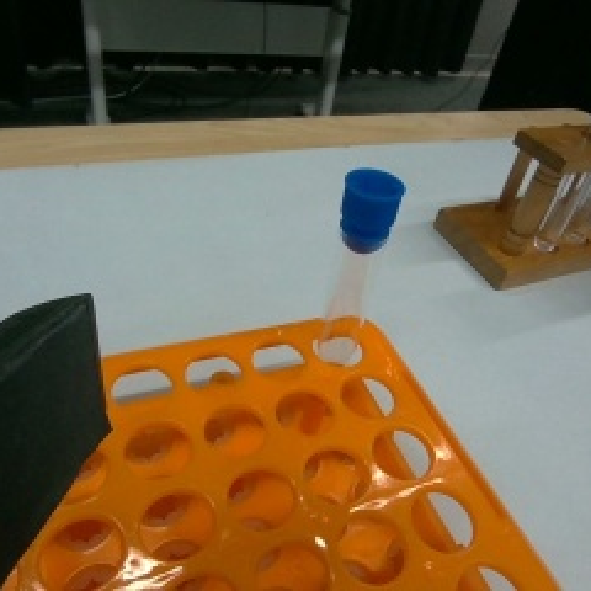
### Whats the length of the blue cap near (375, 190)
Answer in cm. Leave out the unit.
2.3

